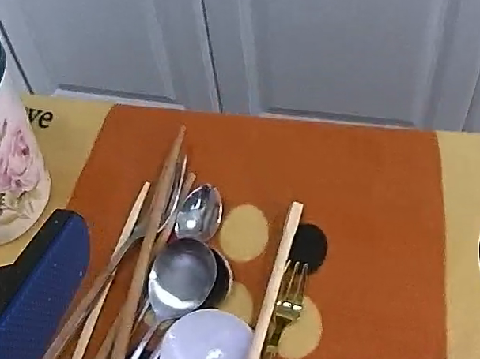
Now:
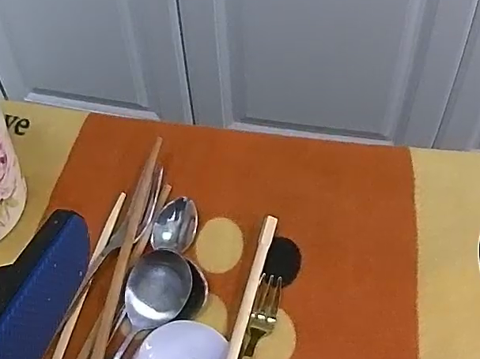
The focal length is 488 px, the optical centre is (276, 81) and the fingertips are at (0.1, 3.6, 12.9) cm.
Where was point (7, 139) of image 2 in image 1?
[29, 131]
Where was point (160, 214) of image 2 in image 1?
[185, 202]
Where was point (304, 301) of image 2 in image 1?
[329, 288]
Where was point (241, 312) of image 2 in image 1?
[266, 300]
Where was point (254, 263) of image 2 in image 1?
[279, 251]
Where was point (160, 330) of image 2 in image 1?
[183, 320]
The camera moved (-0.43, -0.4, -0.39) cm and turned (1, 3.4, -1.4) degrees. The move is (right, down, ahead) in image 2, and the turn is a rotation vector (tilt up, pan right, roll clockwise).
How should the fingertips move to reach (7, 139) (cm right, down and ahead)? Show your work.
Match in image 1: (29, 131)
Lens distortion: too large to triangulate
Depth by eye ~ 29.3 cm
Right of the camera ~ -18.2 cm
Down from the camera ~ 3.9 cm
From the fingertips = (right, down, depth) - fingertips = (-18.2, 3.9, 29.3) - (0.1, 3.6, 12.9) = (-18.3, 0.3, 16.4) cm
Between the fingers? no
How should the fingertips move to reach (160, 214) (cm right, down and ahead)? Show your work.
Match in image 1: (185, 202)
Lens distortion: too large to triangulate
Depth by eye ~ 30.9 cm
Right of the camera ~ -7.6 cm
Down from the camera ~ 8.8 cm
From the fingertips = (right, down, depth) - fingertips = (-7.6, 8.8, 30.9) - (0.1, 3.6, 12.9) = (-7.7, 5.2, 18.0) cm
Between the fingers? no
